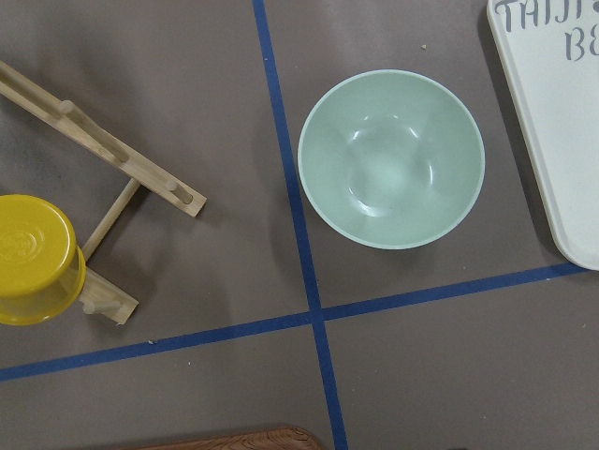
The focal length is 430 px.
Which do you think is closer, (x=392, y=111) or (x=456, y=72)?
(x=392, y=111)

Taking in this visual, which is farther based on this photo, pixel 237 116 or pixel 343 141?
pixel 237 116

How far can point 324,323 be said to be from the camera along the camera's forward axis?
1.162ft

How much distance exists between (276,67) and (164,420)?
31.1 centimetres

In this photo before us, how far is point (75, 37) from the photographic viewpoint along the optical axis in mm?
397

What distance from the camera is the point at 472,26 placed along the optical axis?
38.7cm

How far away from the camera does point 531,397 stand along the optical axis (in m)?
0.34

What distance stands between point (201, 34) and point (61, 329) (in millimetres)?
283

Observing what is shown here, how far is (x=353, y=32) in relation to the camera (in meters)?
0.39

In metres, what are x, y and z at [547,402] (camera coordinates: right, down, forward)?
(0.195, 0.138, 0.341)

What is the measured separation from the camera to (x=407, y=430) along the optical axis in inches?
13.40

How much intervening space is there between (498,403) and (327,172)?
227 millimetres

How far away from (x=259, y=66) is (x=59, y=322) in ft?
0.91

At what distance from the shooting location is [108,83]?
389mm

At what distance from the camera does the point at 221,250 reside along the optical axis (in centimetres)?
36.5

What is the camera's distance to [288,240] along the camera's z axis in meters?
0.36

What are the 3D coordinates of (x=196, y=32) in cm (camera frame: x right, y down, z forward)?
(-9.4, -17.7, 39.4)

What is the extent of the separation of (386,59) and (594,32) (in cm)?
18.5

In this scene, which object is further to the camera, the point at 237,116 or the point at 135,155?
the point at 237,116

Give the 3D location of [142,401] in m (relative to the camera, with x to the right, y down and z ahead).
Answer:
(-0.126, 0.140, 0.348)

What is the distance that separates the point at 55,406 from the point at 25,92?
247 millimetres
